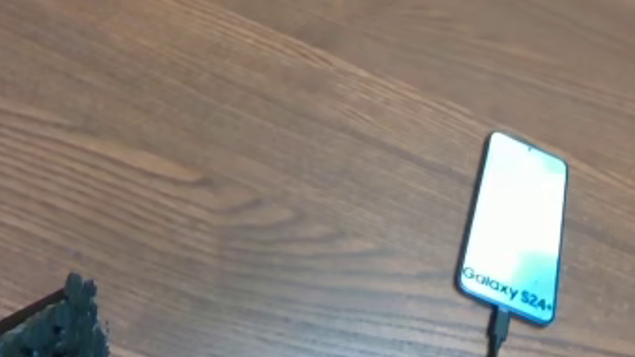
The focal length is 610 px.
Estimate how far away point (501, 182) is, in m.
0.50
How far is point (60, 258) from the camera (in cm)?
35.4
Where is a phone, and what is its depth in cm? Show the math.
Pixel: (514, 228)
Edge pixels: (471, 217), (561, 237)
Span in pixels = √((561 − 471)² + (237 − 217)²) = 92 px
True span ≈ 7.5 cm
Distance from the camera = focal length × true span ÷ span in pixels = 610 × 7.5 ÷ 92 = 49.7 cm
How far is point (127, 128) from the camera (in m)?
0.42
